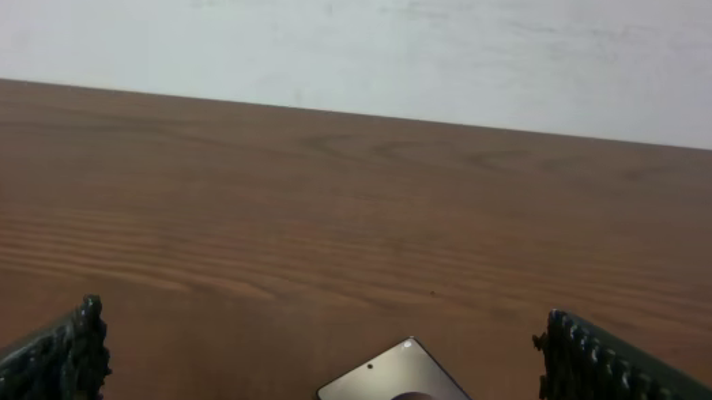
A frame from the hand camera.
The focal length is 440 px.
- the phone forward separation from the gripper tips along the gripper's axis: 10.5 cm
- Gripper-view vertical move to the phone: Down
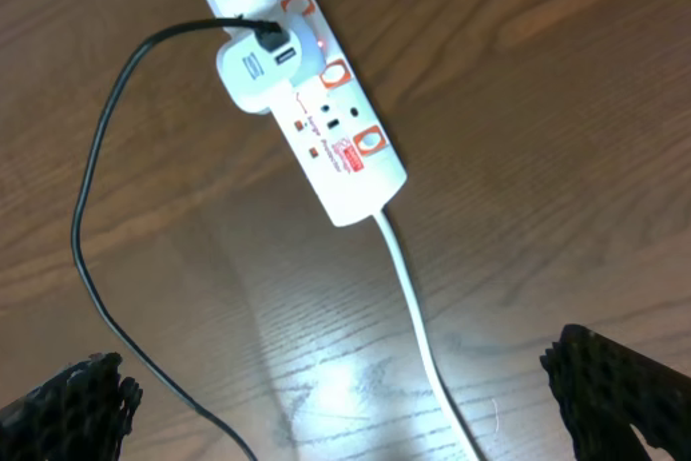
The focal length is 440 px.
- the white adapter located at (x=289, y=78) forward separation from the gripper tips along the gripper's axis: 22.5 cm
- Gripper-view vertical move to the white adapter located at (x=289, y=78): Up
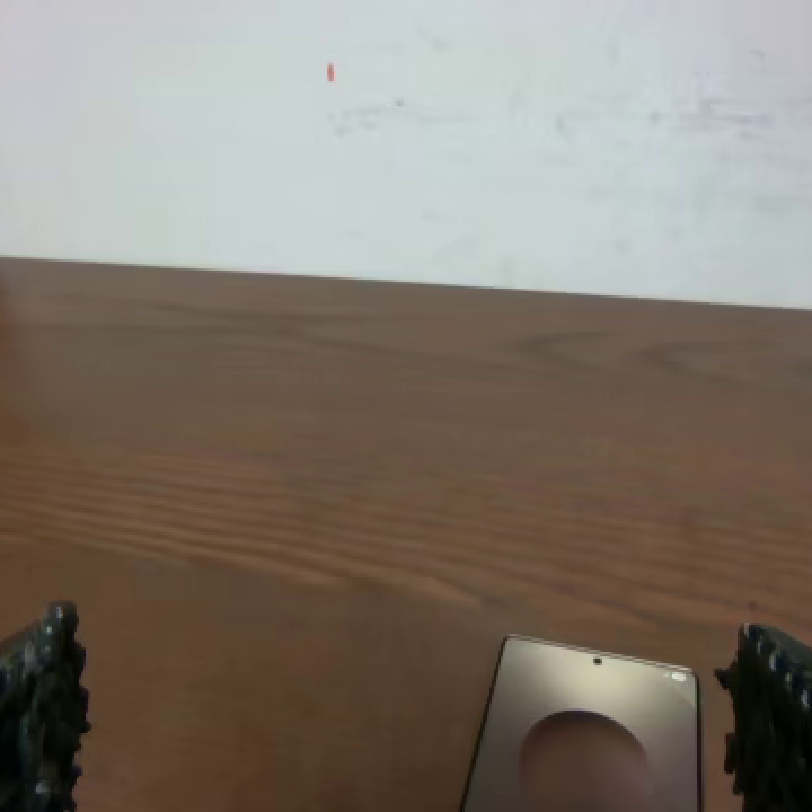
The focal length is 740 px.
- the phone forward separation from the gripper tips along the gripper's axis: 11.1 cm
- Gripper-view vertical move to the phone: Down
